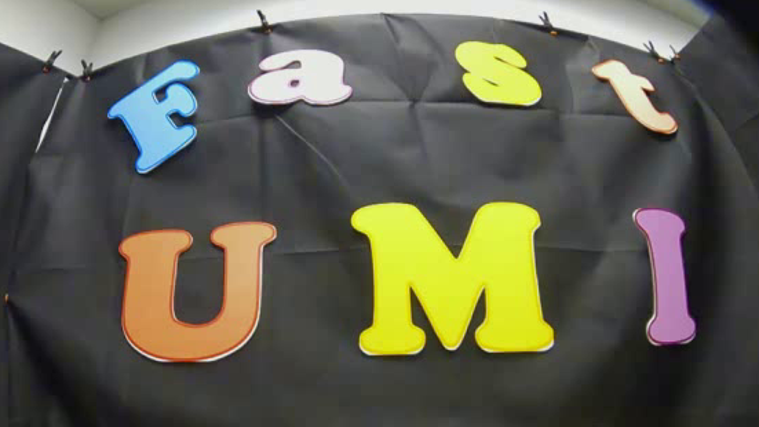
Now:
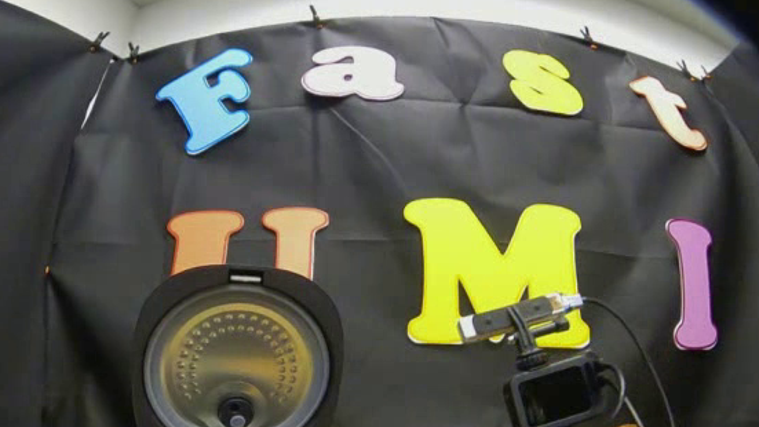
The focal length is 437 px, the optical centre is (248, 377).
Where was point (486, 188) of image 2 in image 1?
[438, 188]
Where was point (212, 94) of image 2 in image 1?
[161, 109]
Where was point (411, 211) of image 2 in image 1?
[358, 218]
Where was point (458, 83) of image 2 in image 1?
[408, 81]
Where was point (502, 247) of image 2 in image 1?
[455, 250]
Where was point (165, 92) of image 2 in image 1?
[116, 110]
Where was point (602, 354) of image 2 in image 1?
[568, 356]
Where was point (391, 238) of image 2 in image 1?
[340, 248]
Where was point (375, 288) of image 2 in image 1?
[326, 300]
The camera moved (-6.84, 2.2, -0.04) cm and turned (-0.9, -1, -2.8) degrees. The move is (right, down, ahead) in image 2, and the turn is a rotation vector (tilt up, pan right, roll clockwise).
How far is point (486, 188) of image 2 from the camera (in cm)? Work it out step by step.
Match in image 1: (438, 188)
Lens distortion: too large to triangulate
Depth by eye ≈ 62.2 cm
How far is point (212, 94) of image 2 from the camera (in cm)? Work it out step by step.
Match in image 1: (161, 109)
Lens distortion: too large to triangulate
Depth by eye ≈ 81.2 cm
